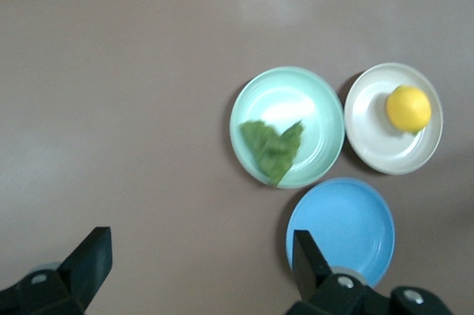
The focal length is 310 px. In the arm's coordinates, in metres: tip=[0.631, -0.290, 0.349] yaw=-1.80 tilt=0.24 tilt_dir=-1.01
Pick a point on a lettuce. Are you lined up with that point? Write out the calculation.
Lettuce: pixel (271, 148)
Where the gripper would land: (181, 182)
Offset right in the picture ≈ 0.146 m
Offset up in the picture ≈ 0.053 m
Picture right, in the arm's axes = (cos(yaw), sin(yaw)) = (cos(-1.80), sin(-1.80)) = (-0.227, -0.974)
Picture up, in the arm's axes = (-sin(yaw), cos(yaw)) = (0.974, -0.227)
Move = offset right * picture right + offset up * picture up = 0.146 * (-0.227, -0.974) + 0.053 * (0.974, -0.227) = (0.018, -0.154) m
Goal = tip + move = (0.631, -0.290) + (0.018, -0.154) = (0.649, -0.444) m
Length of the move = sqrt(0.018^2 + (-0.154)^2) = 0.155 m
Lined up (within 0.02 m)? 0.155 >= 0.02, so no
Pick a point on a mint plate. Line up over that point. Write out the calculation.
Mint plate: pixel (315, 105)
Where the gripper would land: (181, 182)
Offset right in the picture ≈ 0.237 m
Offset up in the picture ≈ 0.129 m
Picture right, in the arm's axes = (cos(yaw), sin(yaw)) = (cos(-1.80), sin(-1.80)) = (-0.227, -0.974)
Picture up, in the arm's axes = (-sin(yaw), cos(yaw)) = (0.974, -0.227)
Move = offset right * picture right + offset up * picture up = 0.237 * (-0.227, -0.974) + 0.129 * (0.974, -0.227) = (0.072, -0.260) m
Goal = tip + move = (0.631, -0.290) + (0.072, -0.260) = (0.703, -0.550) m
Length of the move = sqrt(0.072^2 + (-0.260)^2) = 0.270 m
Lined up already (within 0.02 m)? 0.270 >= 0.02, so no
